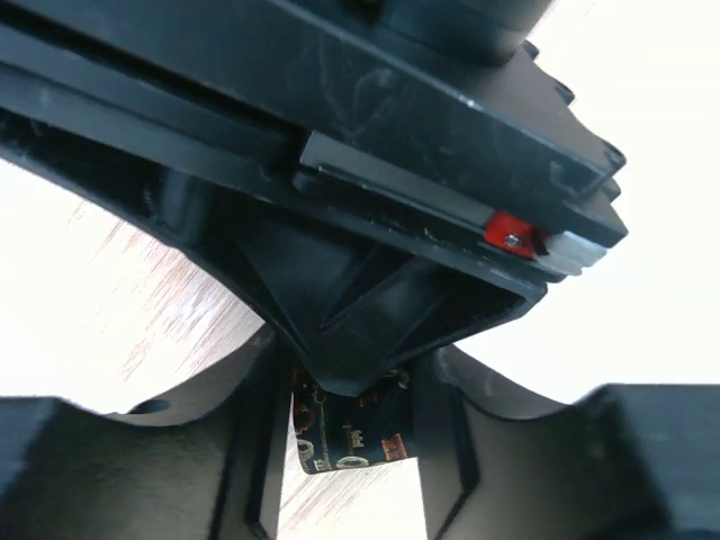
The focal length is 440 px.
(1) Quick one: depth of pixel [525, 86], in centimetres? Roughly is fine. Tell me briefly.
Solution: The depth of pixel [525, 86] is 6 centimetres.
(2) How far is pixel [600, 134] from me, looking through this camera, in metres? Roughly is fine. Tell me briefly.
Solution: In camera coordinates, pixel [600, 134] has a depth of 0.15 metres.
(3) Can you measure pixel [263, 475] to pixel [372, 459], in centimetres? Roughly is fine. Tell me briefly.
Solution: Pixel [263, 475] and pixel [372, 459] are 5 centimetres apart.
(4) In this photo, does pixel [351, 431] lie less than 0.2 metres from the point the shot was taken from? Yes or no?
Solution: yes
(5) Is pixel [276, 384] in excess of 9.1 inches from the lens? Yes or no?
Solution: no
